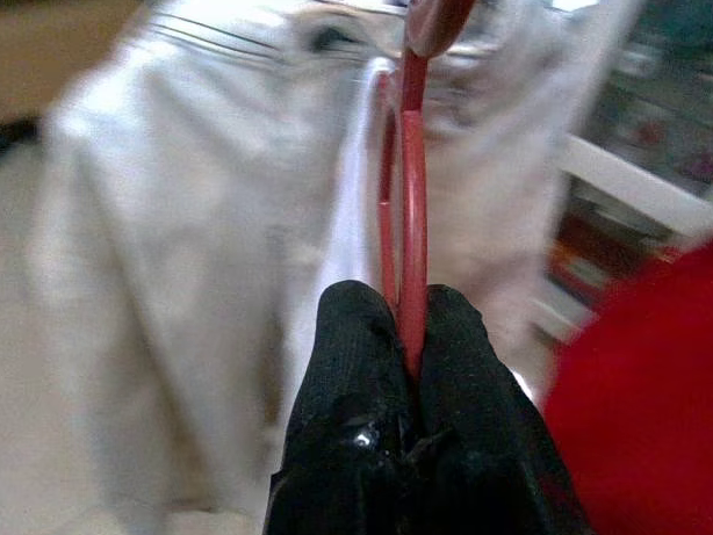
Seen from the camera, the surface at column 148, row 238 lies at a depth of 24.2 centimetres.
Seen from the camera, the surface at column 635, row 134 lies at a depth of 81.0 centimetres.
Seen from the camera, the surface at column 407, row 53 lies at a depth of 8.7 centimetres.
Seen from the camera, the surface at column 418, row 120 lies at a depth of 9.4 centimetres.
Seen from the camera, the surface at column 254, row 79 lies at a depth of 22.8 centimetres.
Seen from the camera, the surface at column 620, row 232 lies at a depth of 86.1 centimetres.
